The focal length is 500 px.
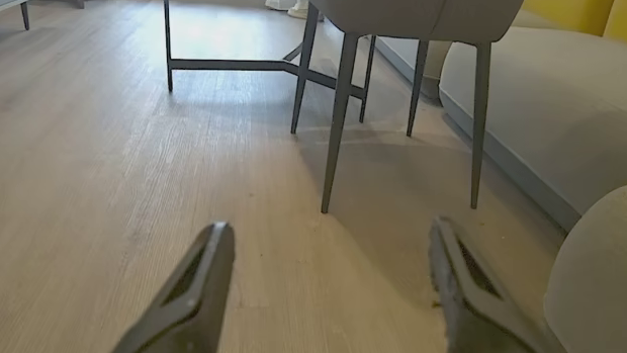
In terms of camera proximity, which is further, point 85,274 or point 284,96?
point 284,96

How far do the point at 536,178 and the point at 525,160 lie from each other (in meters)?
0.05

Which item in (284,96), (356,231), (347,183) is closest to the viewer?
(356,231)

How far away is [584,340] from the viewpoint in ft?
2.04

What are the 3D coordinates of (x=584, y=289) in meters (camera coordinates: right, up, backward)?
(0.353, -0.148, -0.624)

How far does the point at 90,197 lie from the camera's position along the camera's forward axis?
1.16 m

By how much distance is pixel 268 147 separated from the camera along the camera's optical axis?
1.45 metres

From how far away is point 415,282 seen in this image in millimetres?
944

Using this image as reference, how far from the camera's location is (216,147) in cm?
143.1

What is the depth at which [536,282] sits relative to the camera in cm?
95.7

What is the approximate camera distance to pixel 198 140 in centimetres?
146.3

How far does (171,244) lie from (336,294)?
0.35 meters

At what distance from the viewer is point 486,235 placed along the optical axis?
1.10 m

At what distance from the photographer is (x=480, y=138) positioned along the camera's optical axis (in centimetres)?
116.6

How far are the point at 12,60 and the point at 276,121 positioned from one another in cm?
119.9

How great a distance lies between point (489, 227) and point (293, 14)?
240.5 centimetres

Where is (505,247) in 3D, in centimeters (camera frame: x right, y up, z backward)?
(42.0, -15.4, -106.2)

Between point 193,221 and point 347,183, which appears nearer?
point 193,221

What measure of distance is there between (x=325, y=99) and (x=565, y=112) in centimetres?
95.1

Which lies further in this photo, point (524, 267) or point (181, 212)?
point (181, 212)

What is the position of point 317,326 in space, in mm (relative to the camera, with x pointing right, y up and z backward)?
(6, -250, -832)

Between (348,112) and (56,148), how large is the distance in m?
0.91

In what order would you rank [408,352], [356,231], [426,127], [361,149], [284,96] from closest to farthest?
[408,352], [356,231], [361,149], [426,127], [284,96]
